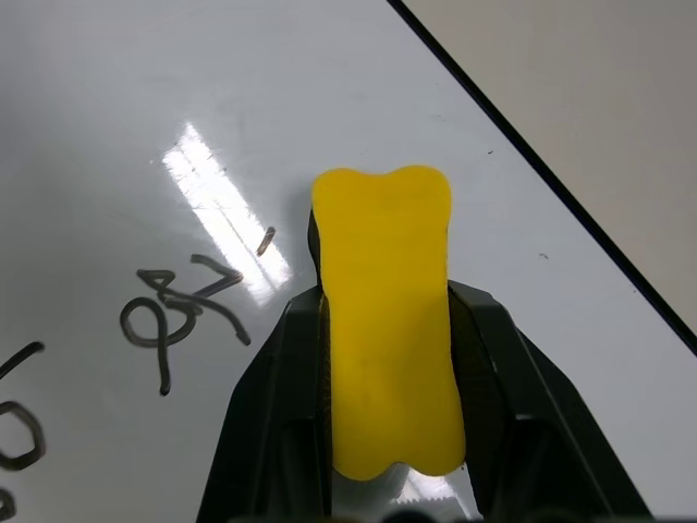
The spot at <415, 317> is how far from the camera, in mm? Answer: about 85 mm
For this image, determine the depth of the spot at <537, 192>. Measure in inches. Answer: about 4.8 in
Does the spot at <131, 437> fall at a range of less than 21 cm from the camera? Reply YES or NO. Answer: YES
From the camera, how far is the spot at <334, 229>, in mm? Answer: about 91 mm
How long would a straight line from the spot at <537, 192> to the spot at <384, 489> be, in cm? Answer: about 8.8 cm
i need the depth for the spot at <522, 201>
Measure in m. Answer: about 0.119 m
